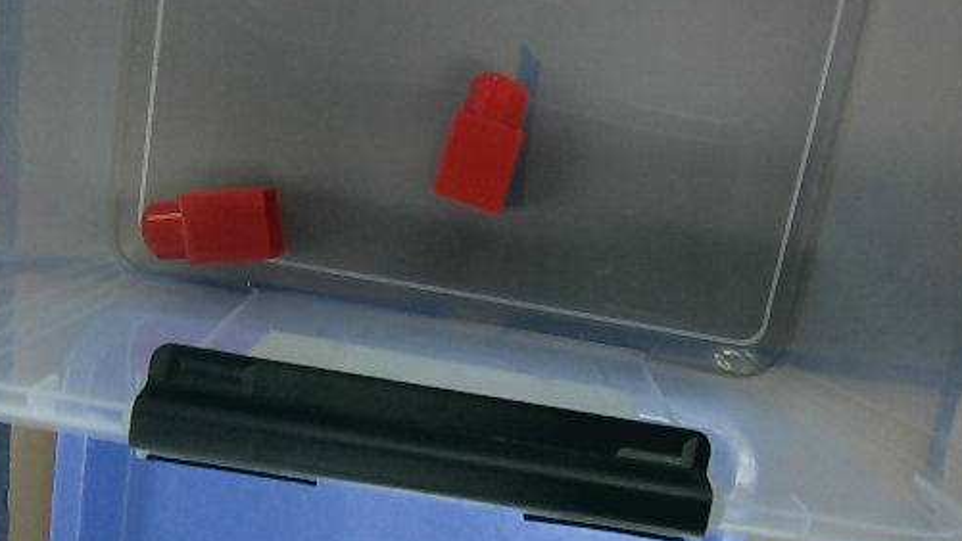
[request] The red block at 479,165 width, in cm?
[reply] 3.1 cm.
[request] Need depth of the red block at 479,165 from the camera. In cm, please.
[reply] 38.5 cm.
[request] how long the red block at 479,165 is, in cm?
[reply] 5.8 cm.
